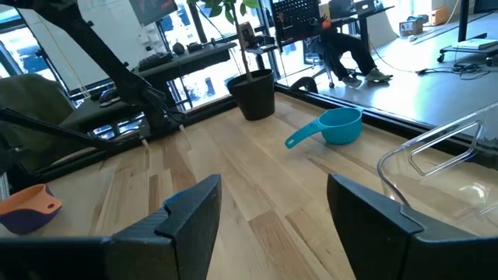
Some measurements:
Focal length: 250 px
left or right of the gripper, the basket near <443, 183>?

right

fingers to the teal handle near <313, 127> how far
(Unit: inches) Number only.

13

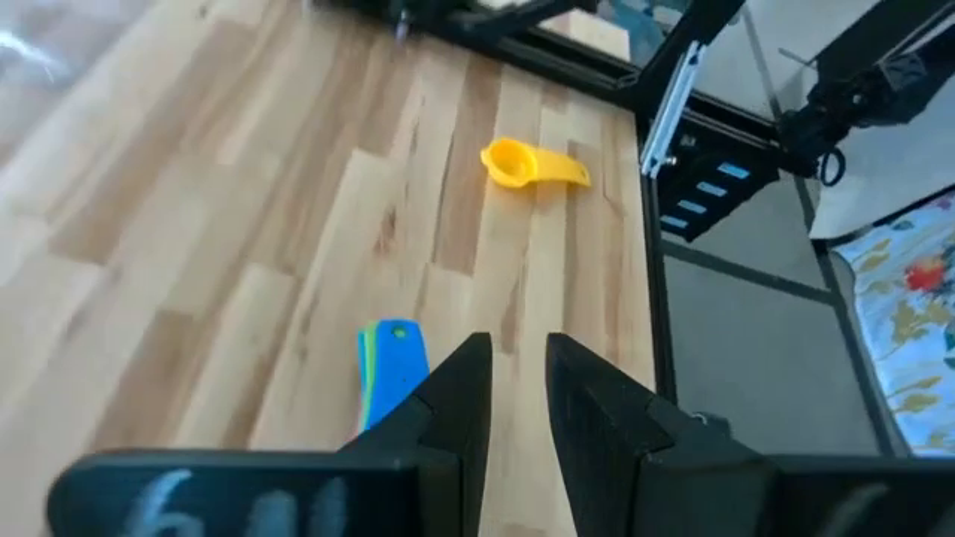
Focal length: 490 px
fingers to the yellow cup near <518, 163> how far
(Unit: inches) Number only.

16

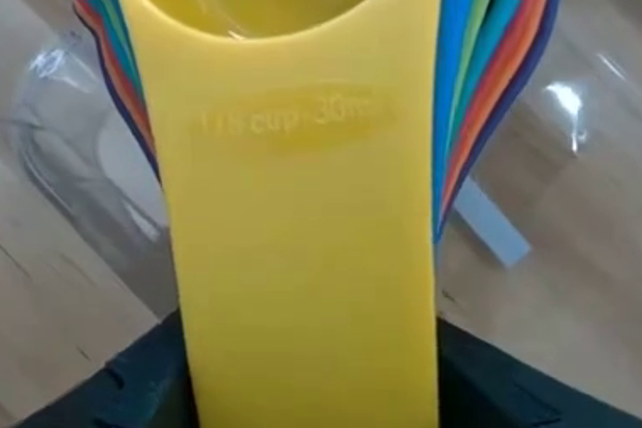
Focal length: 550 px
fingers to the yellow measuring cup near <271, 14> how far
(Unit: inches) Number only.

2

